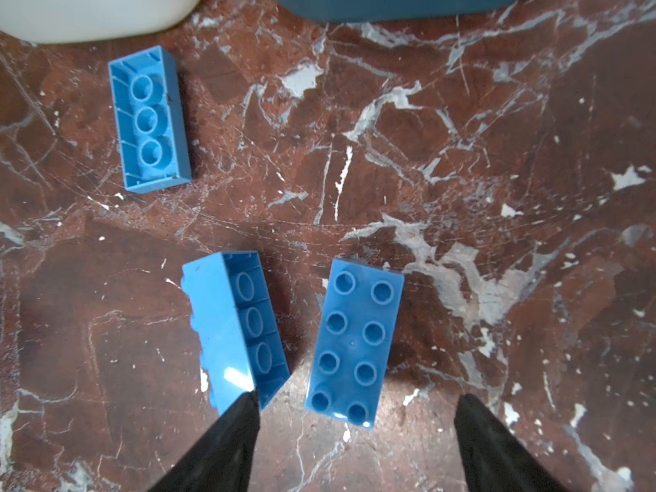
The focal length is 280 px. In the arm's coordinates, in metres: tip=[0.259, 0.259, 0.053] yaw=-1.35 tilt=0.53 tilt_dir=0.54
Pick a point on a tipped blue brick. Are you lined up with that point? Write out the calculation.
Tipped blue brick: pixel (235, 328)
Going straight down, the gripper lands at: (359, 379)
Gap right in the image: about -0.050 m
Gap up in the image: about 0.020 m
Image right, in the arm's axes = (cos(yaw), sin(yaw)) = (cos(-1.35), sin(-1.35)) = (0.219, -0.976)
Image up, in the arm's axes = (-sin(yaw), cos(yaw)) = (0.976, 0.219)
Move = gap right * image right + gap up * image up = -0.050 * (0.219, -0.976) + 0.020 * (0.976, 0.219) = (0.009, 0.053) m
New position = tip + move = (0.259, 0.259) + (0.009, 0.053) = (0.268, 0.312) m
Distance to move = sqrt(0.009^2 + 0.053^2) = 0.054 m
Lined up (within 0.02 m)? 0.054 >= 0.02, so no
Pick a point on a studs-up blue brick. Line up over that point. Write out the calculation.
Studs-up blue brick: pixel (354, 340)
Going straight down, the gripper lands at: (359, 379)
Gap right in the image: about -0.003 m
Gap up in the image: about 0.014 m
Image right, in the arm's axes = (cos(yaw), sin(yaw)) = (cos(-1.35), sin(-1.35)) = (0.219, -0.976)
Image up, in the arm's axes = (-sin(yaw), cos(yaw)) = (0.976, 0.219)
Move = gap right * image right + gap up * image up = -0.003 * (0.219, -0.976) + 0.014 * (0.976, 0.219) = (0.013, 0.006) m
New position = tip + move = (0.259, 0.259) + (0.013, 0.006) = (0.272, 0.265) m
Distance to move = sqrt(0.013^2 + 0.006^2) = 0.014 m
Lined up before the move (within 0.02 m)? 0.014 < 0.02, so yes
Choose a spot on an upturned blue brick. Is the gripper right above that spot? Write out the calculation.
Upturned blue brick: pixel (149, 119)
Going straight down, the gripper lands at: (359, 379)
Gap right in the image: about -0.116 m
Gap up in the image: about 0.117 m
Image right, in the arm's axes = (cos(yaw), sin(yaw)) = (cos(-1.35), sin(-1.35)) = (0.219, -0.976)
Image up, in the arm's axes = (-sin(yaw), cos(yaw)) = (0.976, 0.219)
Move = gap right * image right + gap up * image up = -0.116 * (0.219, -0.976) + 0.117 * (0.976, 0.219) = (0.089, 0.139) m
New position = tip + move = (0.259, 0.259) + (0.089, 0.139) = (0.348, 0.398) m
Distance to move = sqrt(0.089^2 + 0.139^2) = 0.165 m
Lined up (within 0.02 m)? 0.165 >= 0.02, so no
